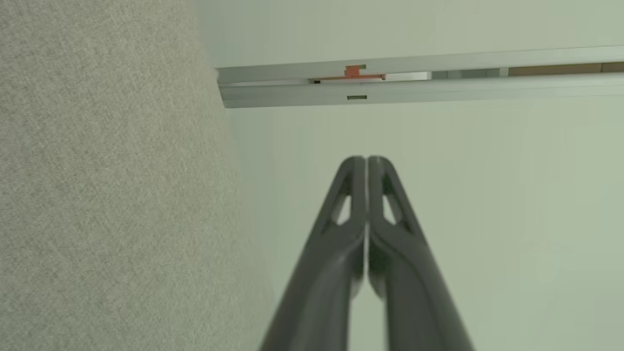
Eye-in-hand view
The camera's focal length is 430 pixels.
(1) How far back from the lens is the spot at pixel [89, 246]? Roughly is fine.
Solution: 24 cm
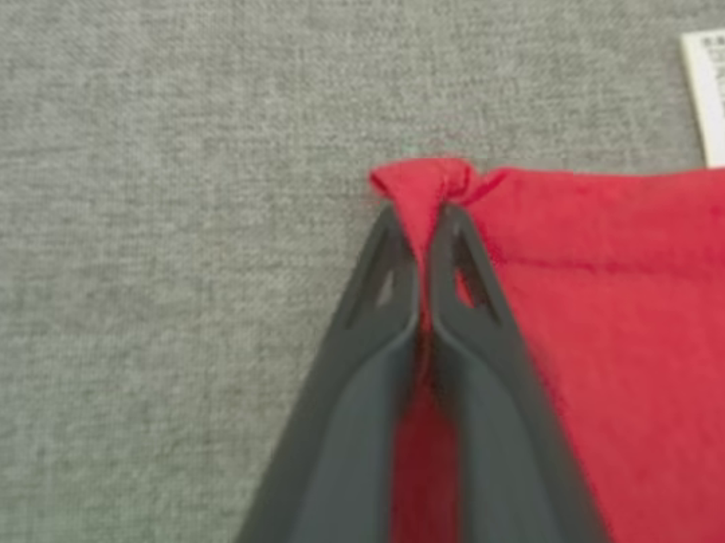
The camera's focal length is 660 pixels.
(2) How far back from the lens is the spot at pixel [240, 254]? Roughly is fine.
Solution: 9 cm
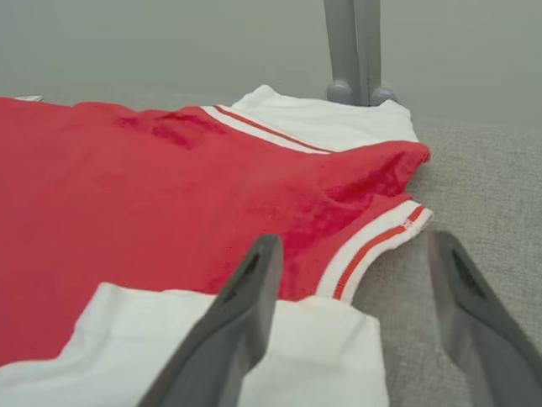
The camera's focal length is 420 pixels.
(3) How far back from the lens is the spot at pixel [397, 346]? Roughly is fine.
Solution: 15 cm
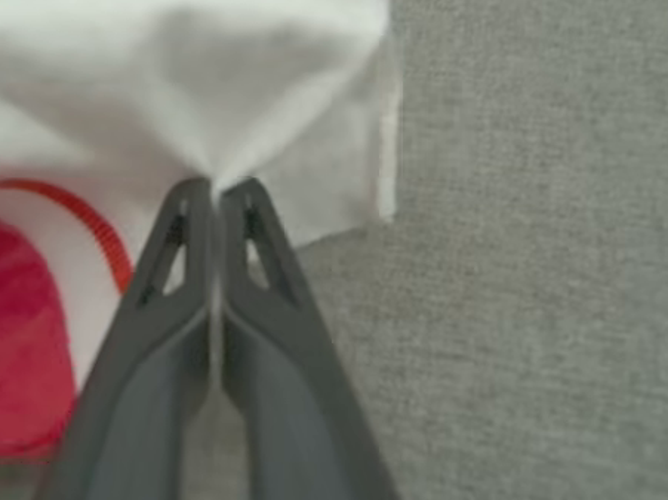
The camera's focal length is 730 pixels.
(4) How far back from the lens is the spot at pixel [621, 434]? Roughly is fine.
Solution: 12 cm
